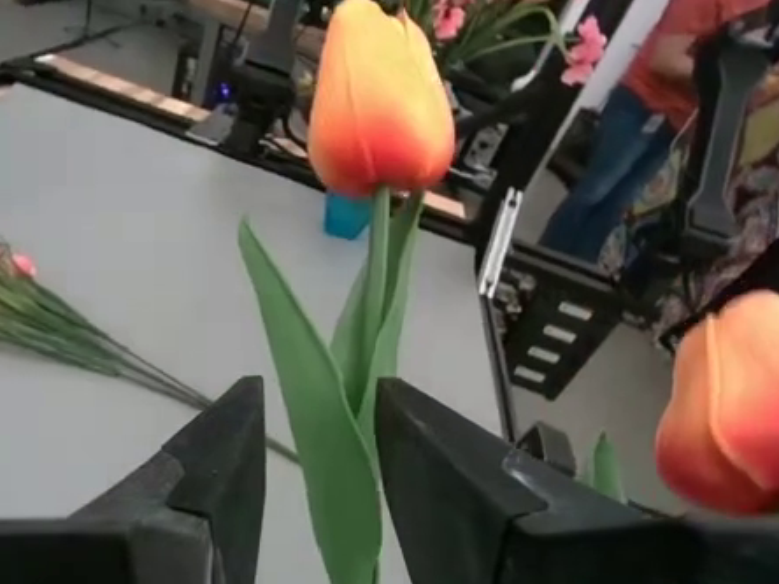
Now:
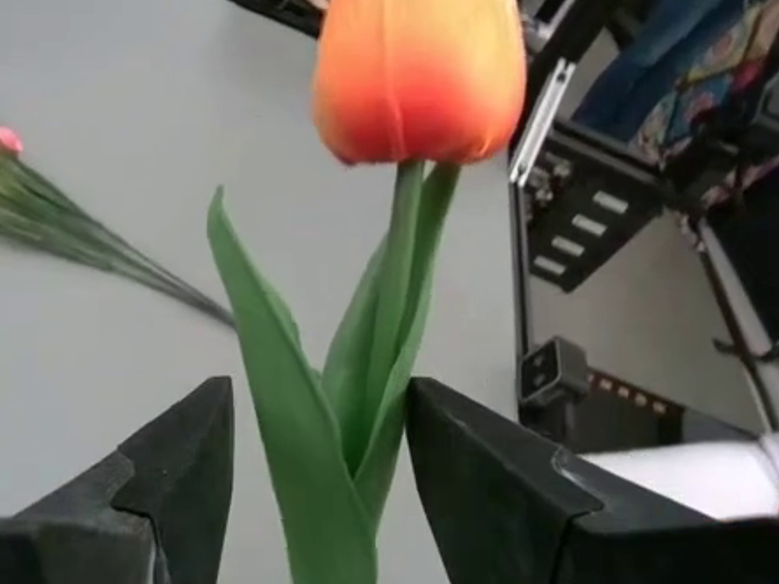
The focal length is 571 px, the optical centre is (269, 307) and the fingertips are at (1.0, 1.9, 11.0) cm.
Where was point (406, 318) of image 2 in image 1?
[385, 304]
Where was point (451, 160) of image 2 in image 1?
[407, 184]
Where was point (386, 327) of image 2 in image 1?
[373, 311]
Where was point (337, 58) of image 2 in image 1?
[324, 116]
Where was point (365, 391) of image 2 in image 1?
[361, 368]
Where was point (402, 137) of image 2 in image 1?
[372, 166]
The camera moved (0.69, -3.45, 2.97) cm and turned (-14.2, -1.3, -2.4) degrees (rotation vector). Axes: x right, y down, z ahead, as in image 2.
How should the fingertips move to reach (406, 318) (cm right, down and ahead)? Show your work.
Same point in image 1: (385, 304)
Lens distortion: small
Corrected for the turn = (385, 304) rotated by (14.2, 1.3, 2.4) degrees = (406, 164)
Disparity in y = 164 - 318 = -154 px
Pixels from centre = 164 - 307 = -143 px
Depth = (focal length · move down - pixels from centre · move ahead) / disparity = (571 · (-3.45) - (-143) · 2.97) / (-154) = (-1969.95 - (-424.71)) / (-154) = -1545.24 / (-154) = 10.0 cm
Right of the camera = (x - centre x) · depth / focal length = (406 - 269) · 10.0 / 571 = 2.4 cm
Down from the camera = (y - centre y) · depth / focal length = (318 - 307) · 10.0 / 571 = 0.2 cm
From the fingertips = (right, down, depth) - fingertips = (2.4, 0.2, 10.0) - (1.0, 1.9, 11.0) = (1.4, -1.7, -1.0) cm
Between the fingers? no
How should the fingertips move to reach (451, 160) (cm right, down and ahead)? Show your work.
Same point in image 1: (407, 184)
Lens distortion: small
Corrected for the turn = (407, 184) rotated by (14.2, 1.3, 2.4) degrees = (443, 30)
Disparity in y = 30 - 160 = -130 px
Pixels from centre = 30 - 307 = -277 px
Depth = (focal length · move down - pixels from centre · move ahead) / disparity = (571 · (-3.45) - (-277) · 2.97) / (-130) = (-1969.95 - (-822.69)) / (-130) = -1147.26 / (-130) = 8.8 cm
Right of the camera = (x - centre x) · depth / focal length = (451 - 269) · 8.8 / 571 = 2.8 cm
Down from the camera = (y - centre y) · depth / focal length = (160 - 307) · 8.8 / 571 = -2.3 cm
From the fingertips = (right, down, depth) - fingertips = (2.8, -2.3, 8.8) - (1.0, 1.9, 11.0) = (1.8, -4.2, -2.2) cm
Between the fingers? no
